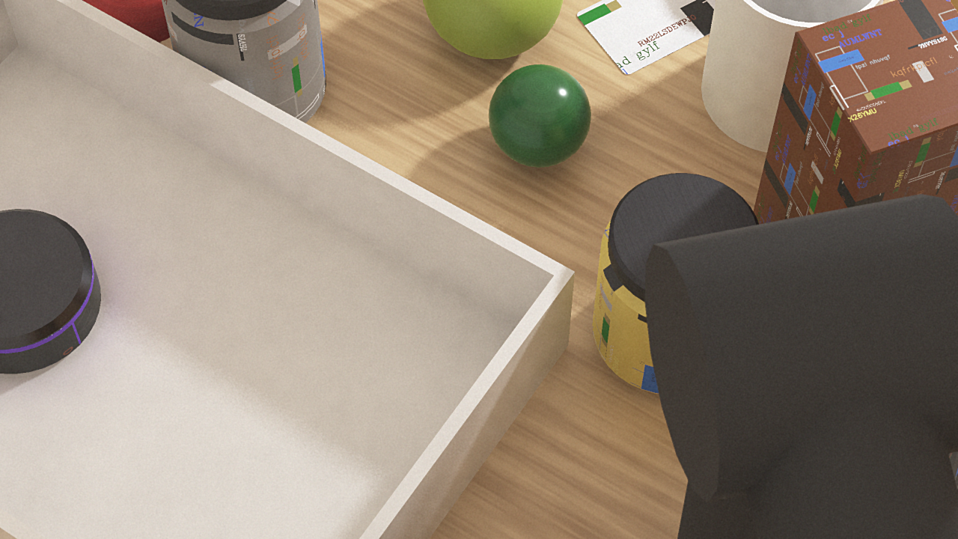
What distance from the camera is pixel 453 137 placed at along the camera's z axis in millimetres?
1050

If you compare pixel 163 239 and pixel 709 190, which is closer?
pixel 709 190

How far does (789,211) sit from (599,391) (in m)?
0.137

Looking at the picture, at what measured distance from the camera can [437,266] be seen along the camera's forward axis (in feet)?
3.220

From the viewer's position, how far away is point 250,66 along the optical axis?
982 mm

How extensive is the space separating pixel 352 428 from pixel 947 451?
21.41 inches

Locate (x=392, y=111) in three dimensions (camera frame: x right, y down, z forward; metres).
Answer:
(-0.049, -0.090, 1.059)

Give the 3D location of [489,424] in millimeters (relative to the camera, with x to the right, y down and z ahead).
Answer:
(5, 77, 916)

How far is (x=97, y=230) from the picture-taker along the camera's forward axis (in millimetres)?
1013

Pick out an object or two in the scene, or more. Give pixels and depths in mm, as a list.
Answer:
- card (646, 28): 1090 mm

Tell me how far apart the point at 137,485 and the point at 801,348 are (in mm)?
574

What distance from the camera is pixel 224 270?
1000 mm

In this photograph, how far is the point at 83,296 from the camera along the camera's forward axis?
95.4 centimetres

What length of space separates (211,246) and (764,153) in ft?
1.028

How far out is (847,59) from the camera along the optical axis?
2.756ft

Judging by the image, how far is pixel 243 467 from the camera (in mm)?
939

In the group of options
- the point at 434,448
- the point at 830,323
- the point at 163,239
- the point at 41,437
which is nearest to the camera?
the point at 830,323

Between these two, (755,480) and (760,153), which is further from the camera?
(760,153)
